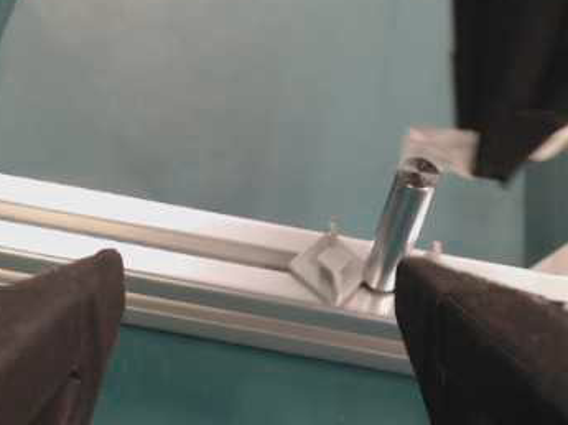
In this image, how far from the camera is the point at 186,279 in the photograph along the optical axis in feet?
1.081

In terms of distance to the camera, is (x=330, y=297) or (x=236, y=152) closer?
(x=330, y=297)

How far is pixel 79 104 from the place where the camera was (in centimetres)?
41.0

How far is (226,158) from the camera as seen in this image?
1.327ft

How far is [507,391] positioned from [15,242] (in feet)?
0.792

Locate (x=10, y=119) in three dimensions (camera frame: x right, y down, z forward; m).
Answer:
(-0.105, -0.036, 0.400)

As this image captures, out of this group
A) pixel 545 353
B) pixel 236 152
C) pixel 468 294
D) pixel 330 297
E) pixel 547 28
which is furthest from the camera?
pixel 236 152

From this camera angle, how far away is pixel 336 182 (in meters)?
0.405

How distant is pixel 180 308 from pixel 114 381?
32mm

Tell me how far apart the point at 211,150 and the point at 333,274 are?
0.314 ft

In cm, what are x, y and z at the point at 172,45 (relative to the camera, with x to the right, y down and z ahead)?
(-4.7, -7.0, 43.7)

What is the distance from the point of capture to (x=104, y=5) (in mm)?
445

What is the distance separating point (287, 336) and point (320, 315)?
0.017 meters

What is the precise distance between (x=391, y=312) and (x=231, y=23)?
6.78 inches

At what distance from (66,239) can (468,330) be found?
0.743 ft

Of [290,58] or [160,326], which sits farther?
[290,58]

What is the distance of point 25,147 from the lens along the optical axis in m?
0.393

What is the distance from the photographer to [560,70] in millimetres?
259

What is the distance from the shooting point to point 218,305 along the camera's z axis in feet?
1.115

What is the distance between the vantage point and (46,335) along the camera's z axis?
4.64 inches

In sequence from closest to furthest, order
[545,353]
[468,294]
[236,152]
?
[545,353]
[468,294]
[236,152]

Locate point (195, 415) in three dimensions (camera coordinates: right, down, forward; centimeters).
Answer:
(-2.9, 6.6, 33.7)

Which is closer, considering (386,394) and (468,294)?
(468,294)
